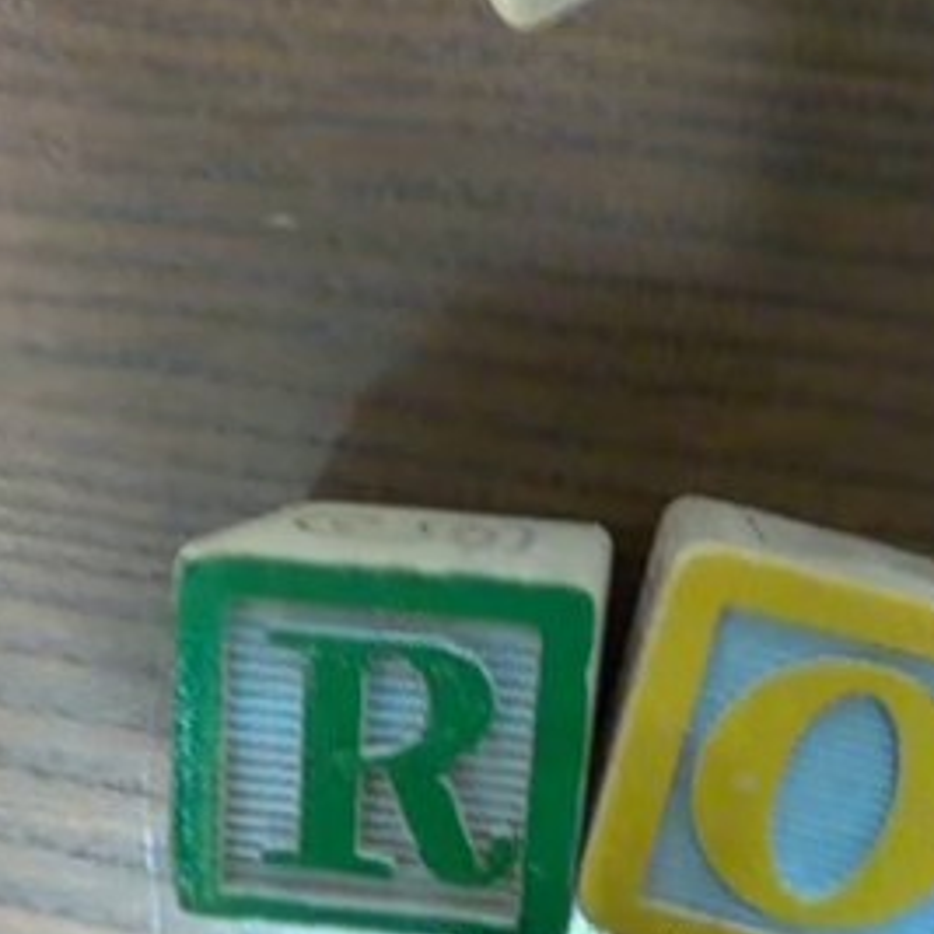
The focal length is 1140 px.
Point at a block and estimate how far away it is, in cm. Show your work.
Location: (386, 631)
Endpoints: (175, 700), (590, 735)
Span in pixels = sqrt((590 - 175)^2 + (735 - 700)^2) = 416 px
True span: about 3.0 cm
Distance = focal length * true span / span in pixels = 1140 * 3.0 / 416 = 8.2 cm
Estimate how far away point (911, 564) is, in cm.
9.3
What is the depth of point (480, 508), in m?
0.107
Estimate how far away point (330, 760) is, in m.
0.081
